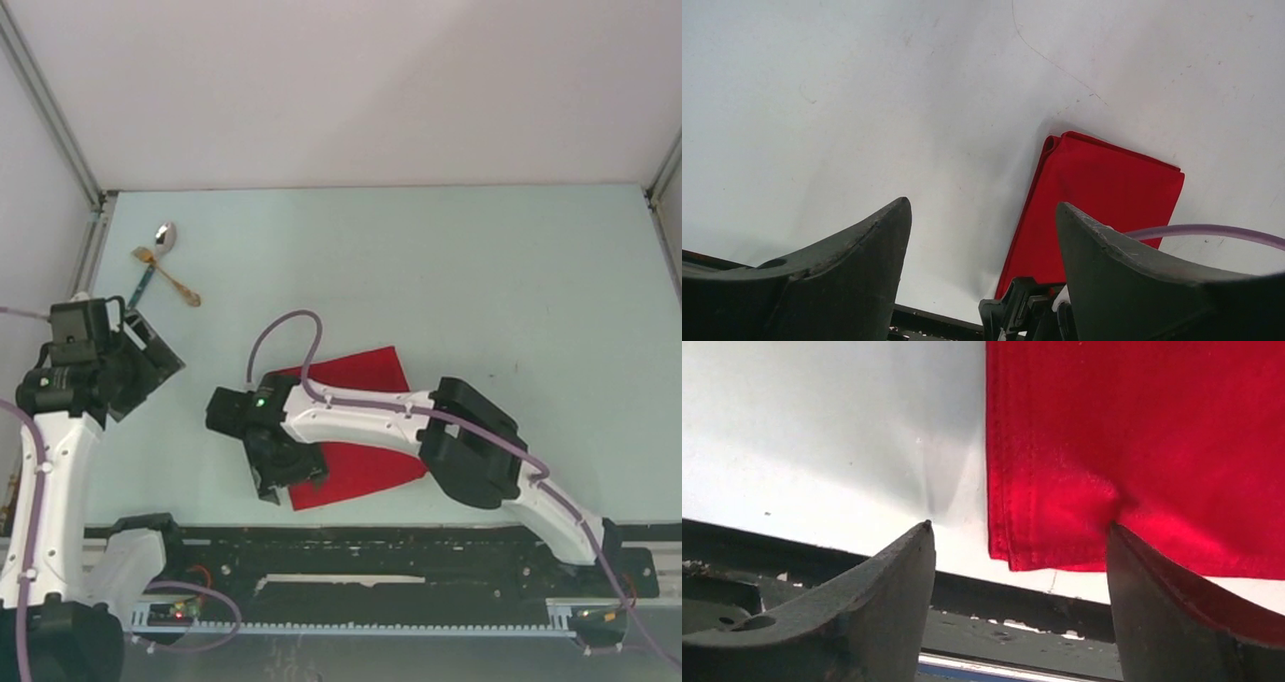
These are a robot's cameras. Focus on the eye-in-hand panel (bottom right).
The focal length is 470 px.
**Can you tell how far the table at x=760, y=363 is from the camera? Tell me briefly.**
Somewhere near 11.7cm.

**What's the depth to the spot at pixel x=894, y=497? Tell me briefly.**
Close to 15.2cm.

**The spot at pixel x=744, y=455 closer than the spot at pixel x=1089, y=418? True or false?**
False.

**From this vantage point, how far off is the spot at pixel x=1257, y=378? Tell me briefly.**
Somewhere near 10.6cm.

